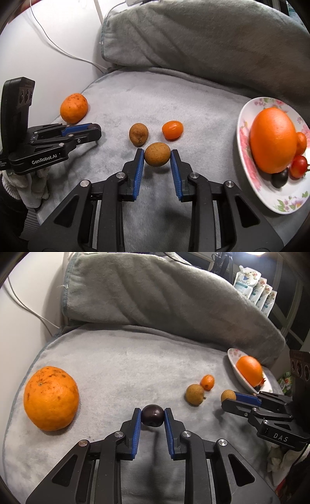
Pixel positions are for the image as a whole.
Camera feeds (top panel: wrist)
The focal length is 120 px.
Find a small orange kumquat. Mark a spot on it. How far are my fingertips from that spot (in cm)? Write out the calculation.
Where the fingertips would meet: at (156, 155), depth ≈ 12.9 cm
Small orange kumquat: at (172, 129), depth ≈ 14.9 cm
Ahead = object depth - fingertip depth = 14.9 - 12.9 = 2.0 cm
Right of the fingertips ≈ 2.0 cm
Down from the fingertips ≈ -2.7 cm
Distance = sqrt(ahead^2 + right^2 + down^2) = sqrt(2.0^2 + 2.0^2 + (-2.7)^2) = 3.9 cm
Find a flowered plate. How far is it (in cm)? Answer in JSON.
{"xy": [250, 174], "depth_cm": 7.8}
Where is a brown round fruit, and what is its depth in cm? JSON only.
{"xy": [157, 156], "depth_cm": 11.0}
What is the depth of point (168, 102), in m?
0.21
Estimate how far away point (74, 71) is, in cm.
28.3
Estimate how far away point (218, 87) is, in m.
0.21
